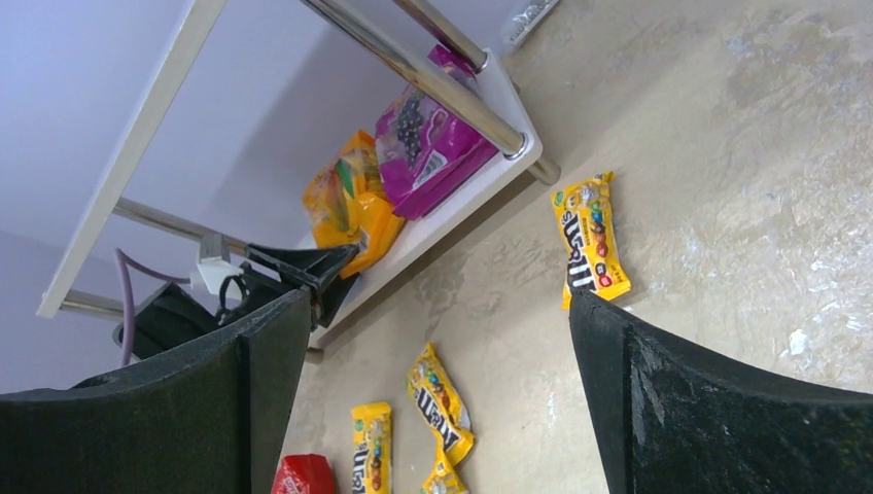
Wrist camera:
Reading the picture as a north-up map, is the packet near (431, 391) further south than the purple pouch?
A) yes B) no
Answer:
A
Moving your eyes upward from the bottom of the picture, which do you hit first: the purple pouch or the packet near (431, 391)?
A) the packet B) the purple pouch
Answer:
A
